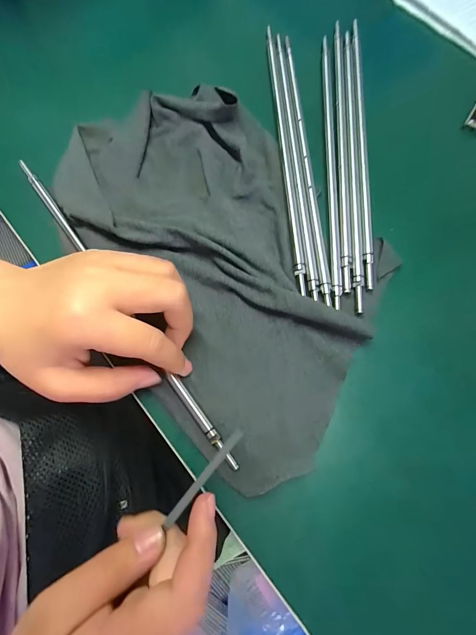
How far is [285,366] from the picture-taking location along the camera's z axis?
7.92 inches

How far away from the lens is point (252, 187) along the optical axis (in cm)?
23.5

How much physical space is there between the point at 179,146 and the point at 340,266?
16.4cm

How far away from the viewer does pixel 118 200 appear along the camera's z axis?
0.760 feet

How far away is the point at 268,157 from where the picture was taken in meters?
0.254

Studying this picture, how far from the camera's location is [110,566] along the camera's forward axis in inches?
5.89

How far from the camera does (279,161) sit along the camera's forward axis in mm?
252

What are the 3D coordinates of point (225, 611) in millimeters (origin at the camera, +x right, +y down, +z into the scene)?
(-26, 619, 639)

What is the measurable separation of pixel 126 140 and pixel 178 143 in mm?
41

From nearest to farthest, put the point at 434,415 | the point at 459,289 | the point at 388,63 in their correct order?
the point at 434,415
the point at 388,63
the point at 459,289

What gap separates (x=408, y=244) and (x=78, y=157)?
0.509 m

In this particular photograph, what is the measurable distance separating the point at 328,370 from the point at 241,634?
72.5 centimetres

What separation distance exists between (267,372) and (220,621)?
2.439 ft

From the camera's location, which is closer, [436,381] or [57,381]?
[57,381]

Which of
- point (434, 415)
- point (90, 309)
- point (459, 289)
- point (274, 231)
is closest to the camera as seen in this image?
point (90, 309)

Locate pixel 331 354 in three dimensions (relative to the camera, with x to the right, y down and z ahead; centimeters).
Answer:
(6.1, 2.4, 20.0)

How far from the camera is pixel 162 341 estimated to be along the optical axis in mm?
170

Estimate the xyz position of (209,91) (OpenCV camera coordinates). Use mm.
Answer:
(-23, -178, 239)

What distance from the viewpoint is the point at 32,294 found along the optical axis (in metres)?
0.156

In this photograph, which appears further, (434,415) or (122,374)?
(434,415)

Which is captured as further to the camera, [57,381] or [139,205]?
[139,205]

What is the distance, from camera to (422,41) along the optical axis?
370 millimetres

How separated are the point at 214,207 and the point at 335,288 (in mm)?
109
